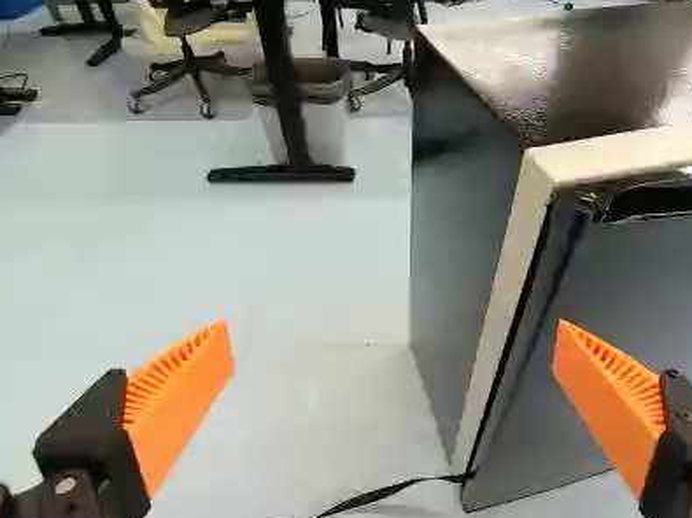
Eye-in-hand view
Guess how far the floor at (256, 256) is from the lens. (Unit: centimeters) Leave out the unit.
139.5
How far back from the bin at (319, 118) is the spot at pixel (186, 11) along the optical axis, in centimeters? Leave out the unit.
34.4
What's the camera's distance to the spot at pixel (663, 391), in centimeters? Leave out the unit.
12.2
